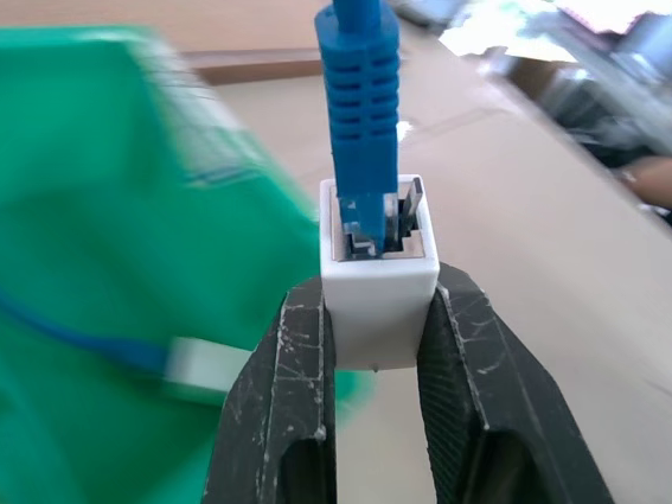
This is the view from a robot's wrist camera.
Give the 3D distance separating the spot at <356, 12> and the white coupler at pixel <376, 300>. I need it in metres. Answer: It comes to 0.043 m.
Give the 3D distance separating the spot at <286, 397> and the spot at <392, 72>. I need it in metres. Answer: It comes to 0.045 m.
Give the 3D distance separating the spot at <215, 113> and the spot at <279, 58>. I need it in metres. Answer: It comes to 0.197 m.
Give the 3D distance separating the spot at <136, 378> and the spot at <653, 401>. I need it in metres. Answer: It comes to 0.326 m.
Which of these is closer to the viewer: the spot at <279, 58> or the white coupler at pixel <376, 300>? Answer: The closer one is the white coupler at pixel <376, 300>.
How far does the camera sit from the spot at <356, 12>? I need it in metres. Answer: Depth: 0.060 m.
